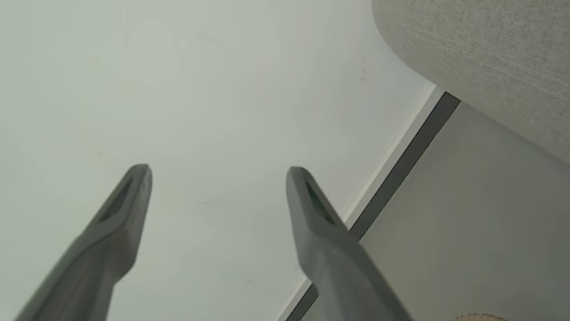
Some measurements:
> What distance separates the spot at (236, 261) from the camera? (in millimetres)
825 mm
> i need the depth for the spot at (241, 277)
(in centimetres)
85.4 cm
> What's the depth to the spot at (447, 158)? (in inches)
27.6 in
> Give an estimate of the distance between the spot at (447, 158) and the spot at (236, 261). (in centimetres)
50.5 cm
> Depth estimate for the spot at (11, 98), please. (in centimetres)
51.9 cm
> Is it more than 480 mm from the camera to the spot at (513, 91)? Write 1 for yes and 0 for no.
0
